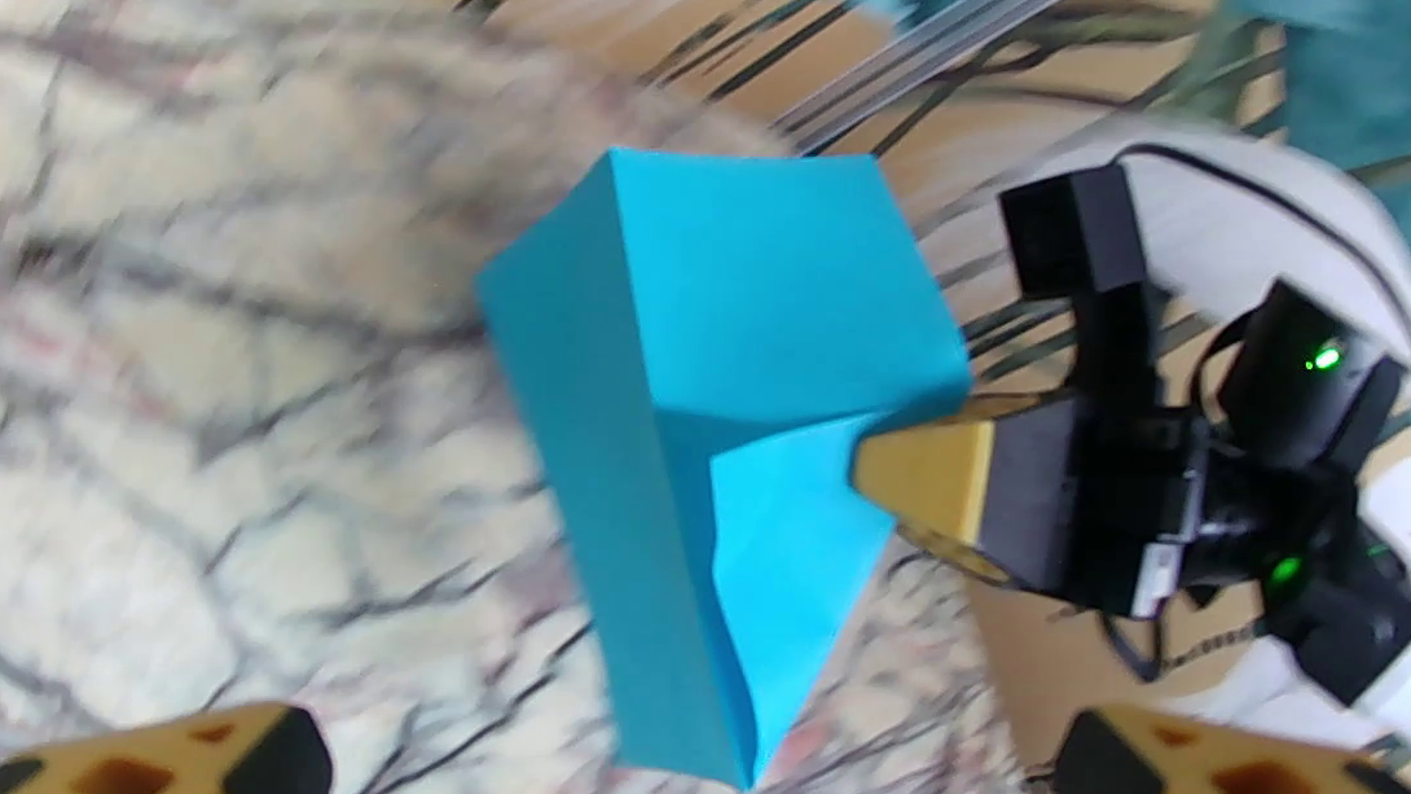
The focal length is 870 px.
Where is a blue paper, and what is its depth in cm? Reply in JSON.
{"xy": [707, 324], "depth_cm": 25.2}
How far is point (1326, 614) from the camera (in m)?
0.245
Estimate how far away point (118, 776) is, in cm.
6.6
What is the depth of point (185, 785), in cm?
6.5
